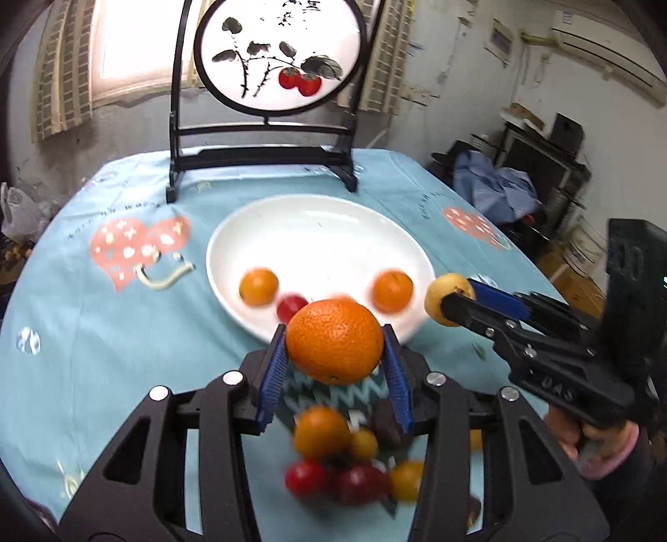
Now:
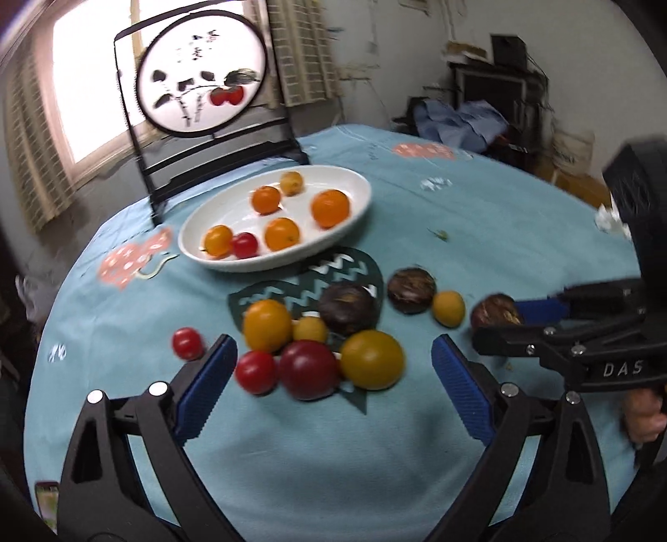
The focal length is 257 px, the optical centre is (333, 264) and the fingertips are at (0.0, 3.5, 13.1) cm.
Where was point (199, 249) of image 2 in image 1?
[232, 288]
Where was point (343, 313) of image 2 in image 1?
[397, 436]
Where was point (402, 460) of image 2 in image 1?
out of view
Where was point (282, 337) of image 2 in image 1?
[337, 449]
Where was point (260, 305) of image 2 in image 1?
[319, 414]
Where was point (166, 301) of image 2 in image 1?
[179, 340]
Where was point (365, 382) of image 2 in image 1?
[405, 498]
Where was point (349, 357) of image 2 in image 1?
[401, 482]
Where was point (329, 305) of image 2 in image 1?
[384, 424]
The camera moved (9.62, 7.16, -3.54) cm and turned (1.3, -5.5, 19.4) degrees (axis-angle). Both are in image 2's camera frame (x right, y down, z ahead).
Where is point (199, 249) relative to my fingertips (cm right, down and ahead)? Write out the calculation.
Same point in image 1: (232, 288)
Lens distortion: too large to triangulate
Estimated depth ≈ 29.0 cm
Right of the camera ≈ -16.8 cm
Down from the camera ≈ -1.9 cm
From the fingertips = (right, down, depth) - fingertips = (-16.8, -1.9, 29.0) - (0.0, 3.5, 13.1) = (-16.8, -5.4, 15.9) cm
Would the fingertips close on that exact spot? no
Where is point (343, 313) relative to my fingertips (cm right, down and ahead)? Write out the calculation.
Same point in image 1: (397, 436)
Lens distortion: too large to triangulate
Estimated depth ≈ 18.1 cm
Right of the camera = (x - centre x) * depth / focal length = (343 - 333) * 18.1 / 257 = 0.7 cm
Down from the camera = (y - centre y) * depth / focal length = (313 - 264) * 18.1 / 257 = 3.5 cm
From the fingertips = (right, down, depth) - fingertips = (0.7, 3.5, 18.1) - (0.0, 3.5, 13.1) = (0.7, 0.0, 5.0) cm
Would the fingertips close on that exact spot? no
